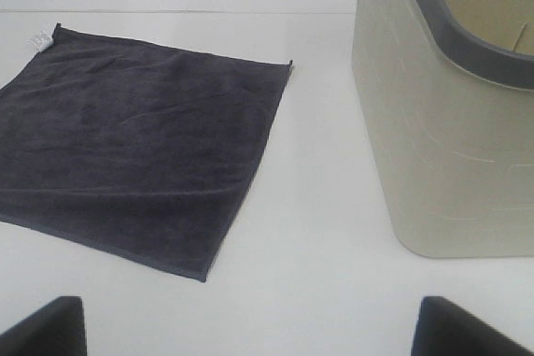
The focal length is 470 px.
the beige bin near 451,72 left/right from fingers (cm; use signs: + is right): 12
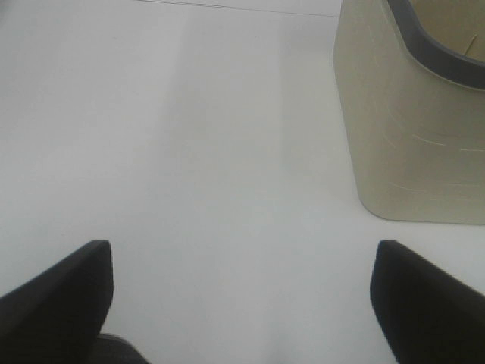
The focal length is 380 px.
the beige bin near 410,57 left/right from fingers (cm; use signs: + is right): 12
